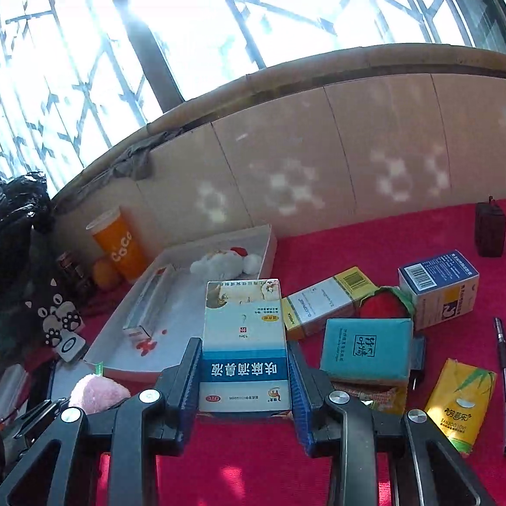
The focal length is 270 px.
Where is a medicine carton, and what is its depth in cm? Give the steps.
Position in the image: (244, 344)
Endpoints: (202, 346), (285, 345)
Apparent size = sqrt((285 - 202)**2 + (346 - 345)**2) = 83 px
True size ~ 3.5 cm
Distance from the camera = focal length * true size / apparent size = 270 * 3.5 / 83 = 11.4 cm
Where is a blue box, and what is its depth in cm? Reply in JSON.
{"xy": [365, 352], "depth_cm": 18.9}
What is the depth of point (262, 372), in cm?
10.3
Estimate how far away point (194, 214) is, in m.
0.515
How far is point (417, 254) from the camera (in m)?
0.322
